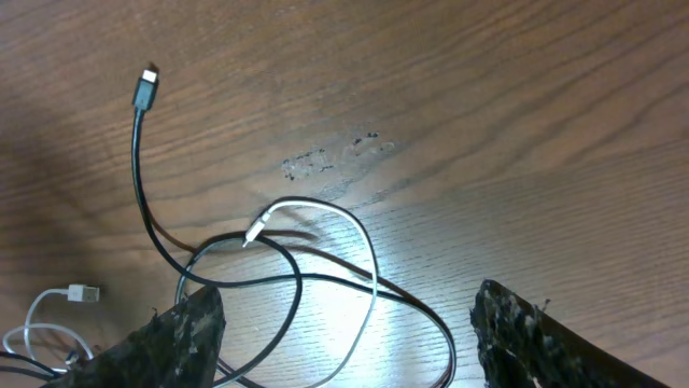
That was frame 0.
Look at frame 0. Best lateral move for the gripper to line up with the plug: left.
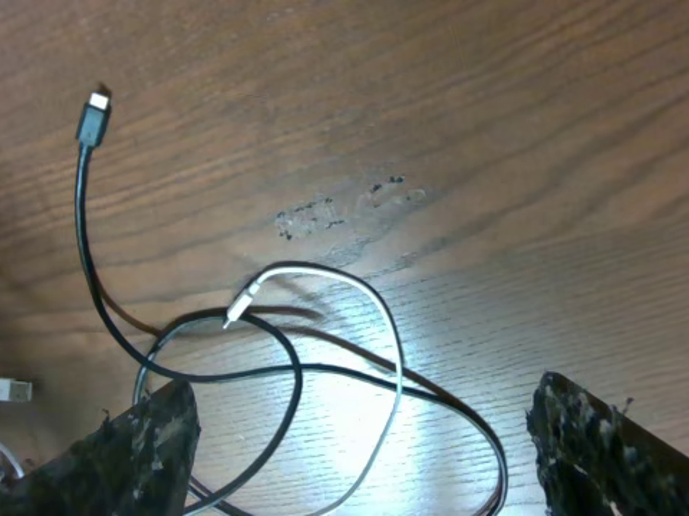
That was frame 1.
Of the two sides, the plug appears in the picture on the left.
